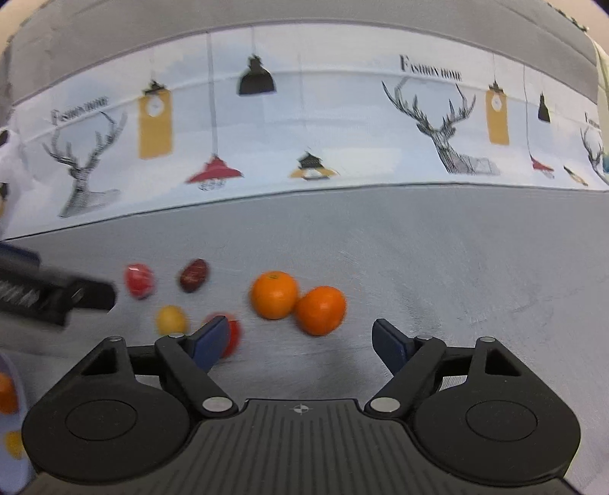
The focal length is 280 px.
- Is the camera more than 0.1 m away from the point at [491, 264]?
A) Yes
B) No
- A) Yes
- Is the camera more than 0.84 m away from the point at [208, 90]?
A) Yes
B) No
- B) No
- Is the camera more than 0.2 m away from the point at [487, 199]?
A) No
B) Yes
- B) Yes
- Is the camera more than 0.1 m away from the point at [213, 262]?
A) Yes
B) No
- A) Yes
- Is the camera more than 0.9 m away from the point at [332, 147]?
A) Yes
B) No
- B) No
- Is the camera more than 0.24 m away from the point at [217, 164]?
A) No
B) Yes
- B) Yes
